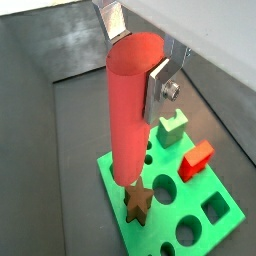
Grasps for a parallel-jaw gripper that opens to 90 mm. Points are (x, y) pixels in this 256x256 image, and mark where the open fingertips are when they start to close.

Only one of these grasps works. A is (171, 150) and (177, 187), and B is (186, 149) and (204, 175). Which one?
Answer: B

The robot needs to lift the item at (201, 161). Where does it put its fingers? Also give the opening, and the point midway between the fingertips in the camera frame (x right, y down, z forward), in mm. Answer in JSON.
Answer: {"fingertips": [[182, 153], [206, 173]], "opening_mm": 57, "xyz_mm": [152, 56, 344]}

